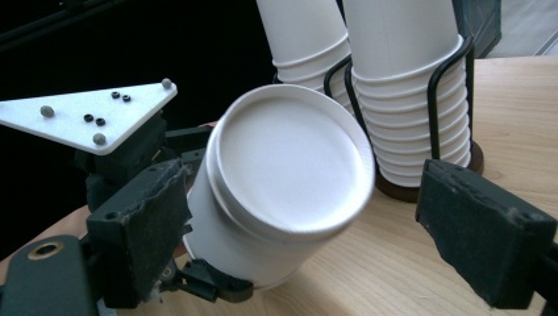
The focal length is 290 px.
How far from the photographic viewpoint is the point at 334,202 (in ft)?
0.34

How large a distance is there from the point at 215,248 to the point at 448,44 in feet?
0.70

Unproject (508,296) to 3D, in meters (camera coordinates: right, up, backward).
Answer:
(0.053, -0.032, -0.065)

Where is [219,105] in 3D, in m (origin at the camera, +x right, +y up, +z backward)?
(-0.250, 0.221, -1.218)

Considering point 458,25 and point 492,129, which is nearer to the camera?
point 492,129

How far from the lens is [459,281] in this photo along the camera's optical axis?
203 millimetres

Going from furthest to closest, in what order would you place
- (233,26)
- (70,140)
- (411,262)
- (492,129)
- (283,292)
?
(233,26) > (492,129) > (283,292) > (411,262) > (70,140)

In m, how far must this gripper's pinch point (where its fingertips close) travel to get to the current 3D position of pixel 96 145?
0.10

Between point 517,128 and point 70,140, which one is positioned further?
point 517,128

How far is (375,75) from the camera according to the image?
0.743 ft

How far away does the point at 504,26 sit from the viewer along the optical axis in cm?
207.4

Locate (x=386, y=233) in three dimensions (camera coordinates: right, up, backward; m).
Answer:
(0.098, -0.069, -0.259)

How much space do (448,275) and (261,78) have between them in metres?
1.19

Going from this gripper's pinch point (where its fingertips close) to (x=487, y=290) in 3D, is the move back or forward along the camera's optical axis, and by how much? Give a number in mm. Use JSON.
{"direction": "back", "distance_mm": 43}

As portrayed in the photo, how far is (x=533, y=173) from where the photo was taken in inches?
9.80

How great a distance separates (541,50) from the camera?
5.405 feet

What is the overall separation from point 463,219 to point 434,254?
0.588ft

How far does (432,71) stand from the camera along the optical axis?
0.21m

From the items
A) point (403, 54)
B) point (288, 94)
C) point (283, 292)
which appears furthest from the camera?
point (283, 292)

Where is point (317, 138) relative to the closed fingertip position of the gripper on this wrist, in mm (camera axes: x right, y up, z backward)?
(7, 14, -1)

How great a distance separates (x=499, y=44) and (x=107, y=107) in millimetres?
2467

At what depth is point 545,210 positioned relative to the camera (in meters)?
0.22

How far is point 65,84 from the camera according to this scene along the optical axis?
0.91 meters

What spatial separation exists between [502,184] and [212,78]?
108.7 cm

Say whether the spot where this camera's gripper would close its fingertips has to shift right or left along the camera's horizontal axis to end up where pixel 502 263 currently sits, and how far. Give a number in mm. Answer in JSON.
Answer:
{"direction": "right", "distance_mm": 42}

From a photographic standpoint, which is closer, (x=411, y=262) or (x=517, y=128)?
(x=411, y=262)

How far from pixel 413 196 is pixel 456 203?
0.21 m
